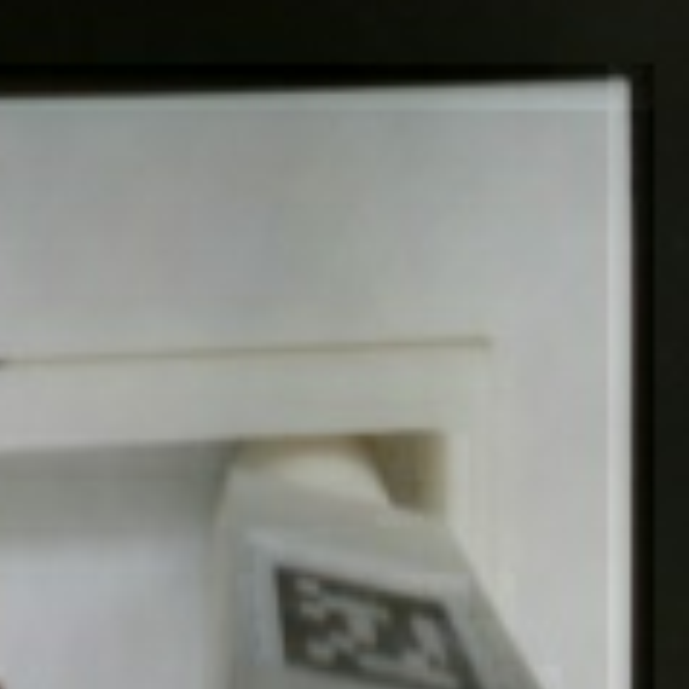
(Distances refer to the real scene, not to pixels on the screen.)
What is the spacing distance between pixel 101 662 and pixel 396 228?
67 millimetres

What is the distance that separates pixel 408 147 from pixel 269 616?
1.94 inches

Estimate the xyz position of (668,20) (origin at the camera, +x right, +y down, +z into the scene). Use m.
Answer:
(0.055, -0.031, 0.158)

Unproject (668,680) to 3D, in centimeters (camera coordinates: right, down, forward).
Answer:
(5.7, 3.3, 16.7)

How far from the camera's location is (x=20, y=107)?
12.0cm

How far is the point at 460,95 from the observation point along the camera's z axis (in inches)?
5.03

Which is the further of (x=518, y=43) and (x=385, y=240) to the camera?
(x=518, y=43)

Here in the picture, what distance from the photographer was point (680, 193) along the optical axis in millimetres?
161

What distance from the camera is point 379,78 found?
6.02 inches

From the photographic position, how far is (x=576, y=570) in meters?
0.13

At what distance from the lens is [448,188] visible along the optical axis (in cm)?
12.8

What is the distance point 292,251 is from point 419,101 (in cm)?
2.1

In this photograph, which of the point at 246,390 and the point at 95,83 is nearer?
the point at 246,390

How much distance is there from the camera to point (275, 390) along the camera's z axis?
0.13 m

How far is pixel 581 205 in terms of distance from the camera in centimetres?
13.1

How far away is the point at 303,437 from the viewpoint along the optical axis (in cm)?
13.3

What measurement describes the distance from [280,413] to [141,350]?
20 mm

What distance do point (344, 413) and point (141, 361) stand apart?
0.093 feet

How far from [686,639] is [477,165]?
7.1 cm

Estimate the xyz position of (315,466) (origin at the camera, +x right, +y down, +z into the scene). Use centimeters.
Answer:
(-0.4, 1.0, 13.1)

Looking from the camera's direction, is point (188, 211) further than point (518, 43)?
No
